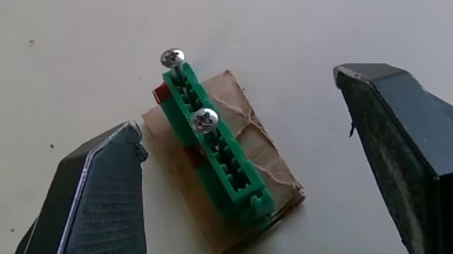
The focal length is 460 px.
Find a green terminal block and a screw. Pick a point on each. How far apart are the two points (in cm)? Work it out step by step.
Green terminal block: pixel (230, 179), depth ≈ 10.9 cm
Screw: pixel (204, 121), depth ≈ 11.4 cm
Offset across the image ≈ 1.5 cm
Depth offset = 11.4 - 10.9 = 0.5 cm
Straight-line distance = √(offset across the image² + depth offset²) = √(1.5² + 0.5²) = 1.6 cm
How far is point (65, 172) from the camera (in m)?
0.082
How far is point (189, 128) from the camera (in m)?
0.122
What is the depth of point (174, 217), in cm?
13.0
